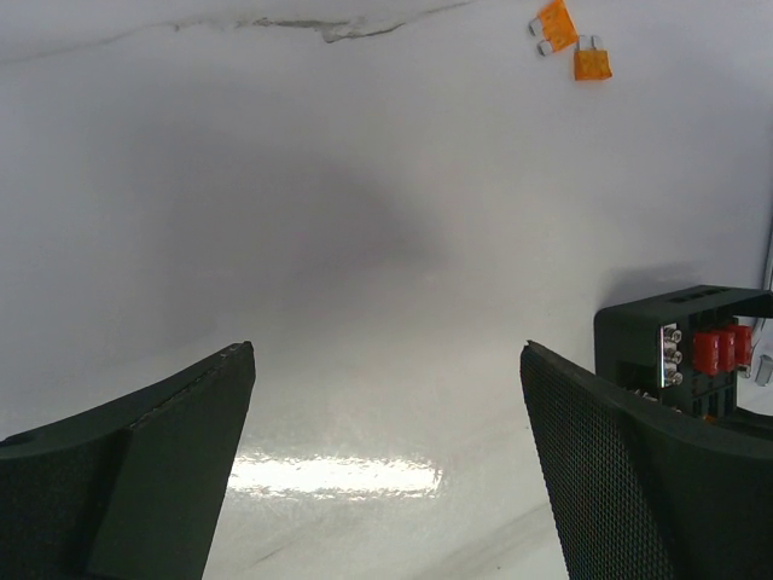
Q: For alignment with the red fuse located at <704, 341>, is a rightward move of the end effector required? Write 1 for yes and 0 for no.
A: 1
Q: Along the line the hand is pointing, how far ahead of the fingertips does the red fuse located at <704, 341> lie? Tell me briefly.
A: The axial distance from the jaws to the red fuse located at <704, 341> is 0.039 m.
